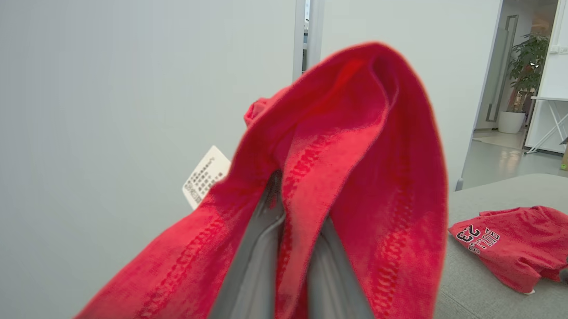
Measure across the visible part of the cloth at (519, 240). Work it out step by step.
Real span: about 14.2 cm
Opposite edges: (491, 271), (550, 207)
Apparent span = sqrt((550 - 491)^2 + (271 - 207)^2) = 87 px
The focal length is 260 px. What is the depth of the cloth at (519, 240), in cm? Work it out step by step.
Distance from the camera = focal length * real span / apparent span = 260 * 14.2 / 87 = 42.4 cm
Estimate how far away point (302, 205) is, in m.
0.071
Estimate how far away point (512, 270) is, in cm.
36.4
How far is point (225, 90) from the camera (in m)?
0.616
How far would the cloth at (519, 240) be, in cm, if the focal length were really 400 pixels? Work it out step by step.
Distance from the camera = focal length * real span / apparent span = 400 * 14.2 / 87 = 65.3 cm
